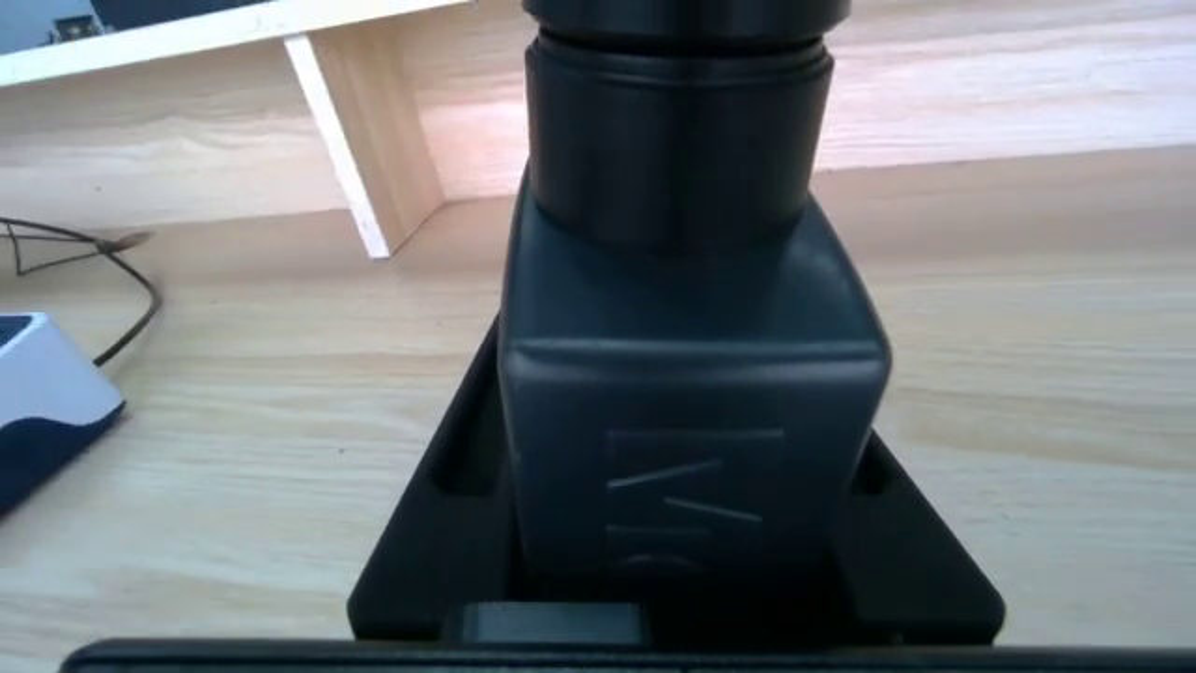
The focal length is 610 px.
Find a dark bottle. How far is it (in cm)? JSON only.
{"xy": [696, 361], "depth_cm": 5.7}
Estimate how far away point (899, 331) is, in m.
0.29
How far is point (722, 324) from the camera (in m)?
0.06
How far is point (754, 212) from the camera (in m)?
0.07
